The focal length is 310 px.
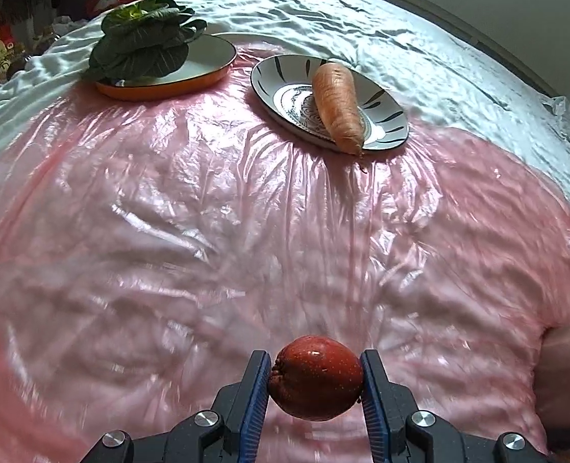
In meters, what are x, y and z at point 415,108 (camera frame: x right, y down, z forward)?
(0.178, -0.180, 0.393)

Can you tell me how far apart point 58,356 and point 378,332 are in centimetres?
20.2

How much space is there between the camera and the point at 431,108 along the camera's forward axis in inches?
16.21

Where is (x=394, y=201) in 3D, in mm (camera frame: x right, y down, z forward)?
(96, -29, 265)

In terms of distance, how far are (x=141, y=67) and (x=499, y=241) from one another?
420 millimetres

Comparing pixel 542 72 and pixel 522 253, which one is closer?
pixel 522 253

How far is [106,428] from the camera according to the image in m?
0.122

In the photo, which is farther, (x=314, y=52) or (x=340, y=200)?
(x=314, y=52)

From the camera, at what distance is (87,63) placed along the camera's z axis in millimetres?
292

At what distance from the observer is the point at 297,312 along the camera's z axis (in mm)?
188

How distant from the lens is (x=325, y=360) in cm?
9.4

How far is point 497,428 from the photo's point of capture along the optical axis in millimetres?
166

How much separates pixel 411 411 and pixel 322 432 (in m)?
0.099

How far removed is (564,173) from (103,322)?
0.887 metres

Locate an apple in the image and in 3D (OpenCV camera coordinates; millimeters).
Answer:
(317, 377), at (10, 46, 92)

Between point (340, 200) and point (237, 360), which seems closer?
point (237, 360)

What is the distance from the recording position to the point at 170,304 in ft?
0.557

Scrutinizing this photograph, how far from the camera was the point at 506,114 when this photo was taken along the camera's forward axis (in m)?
0.576
